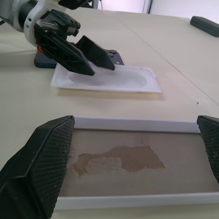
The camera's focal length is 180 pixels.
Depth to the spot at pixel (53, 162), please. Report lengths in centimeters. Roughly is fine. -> Its depth is about 7 centimeters.
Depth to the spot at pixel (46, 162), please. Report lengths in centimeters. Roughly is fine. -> Its depth is about 7 centimeters.
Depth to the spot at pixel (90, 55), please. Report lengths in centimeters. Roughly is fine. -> Its depth is about 31 centimeters.
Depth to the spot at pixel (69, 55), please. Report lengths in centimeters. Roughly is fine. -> Its depth is about 24 centimeters.
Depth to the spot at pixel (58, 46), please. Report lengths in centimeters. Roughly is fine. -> Its depth is about 24 centimeters.
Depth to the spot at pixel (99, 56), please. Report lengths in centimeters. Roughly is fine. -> Its depth is about 31 centimeters.
